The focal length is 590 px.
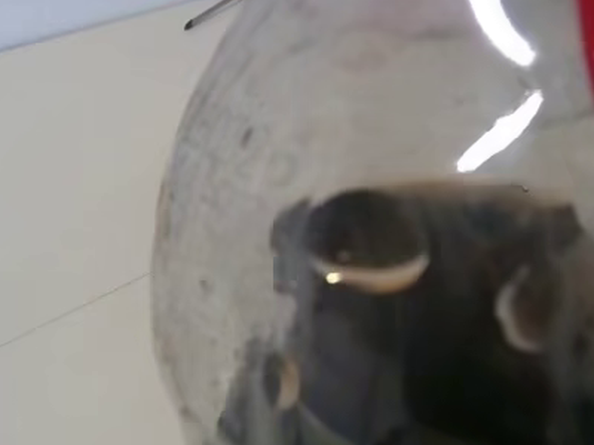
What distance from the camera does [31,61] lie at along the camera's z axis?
0.564 meters

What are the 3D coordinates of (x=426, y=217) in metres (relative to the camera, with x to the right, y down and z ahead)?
(0.048, -0.002, 0.213)

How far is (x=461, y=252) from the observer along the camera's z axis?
0.641ft

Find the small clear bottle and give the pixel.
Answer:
[458,244]

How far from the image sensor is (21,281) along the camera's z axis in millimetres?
287

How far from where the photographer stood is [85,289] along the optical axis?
274 mm

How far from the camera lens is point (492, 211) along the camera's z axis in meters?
0.213

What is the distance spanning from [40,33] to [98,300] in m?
0.445

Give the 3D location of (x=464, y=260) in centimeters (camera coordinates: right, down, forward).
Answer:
(5.6, 1.2, 19.2)

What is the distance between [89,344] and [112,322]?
0.041ft

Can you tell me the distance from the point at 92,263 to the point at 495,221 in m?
0.187

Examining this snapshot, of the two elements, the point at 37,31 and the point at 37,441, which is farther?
the point at 37,31

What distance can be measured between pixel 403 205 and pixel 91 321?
139 mm

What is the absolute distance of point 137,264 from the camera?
0.920 feet

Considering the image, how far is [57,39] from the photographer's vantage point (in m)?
0.618

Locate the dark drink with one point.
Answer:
(443,390)

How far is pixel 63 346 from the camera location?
24.6 cm
